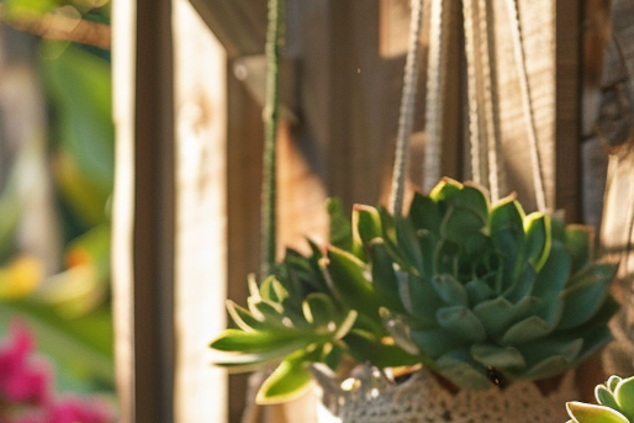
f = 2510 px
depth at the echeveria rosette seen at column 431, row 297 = 1.52 metres
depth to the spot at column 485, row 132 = 1.74 metres
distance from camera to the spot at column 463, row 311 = 1.51 metres
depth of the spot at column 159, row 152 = 2.16 metres
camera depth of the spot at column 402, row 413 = 1.55 metres
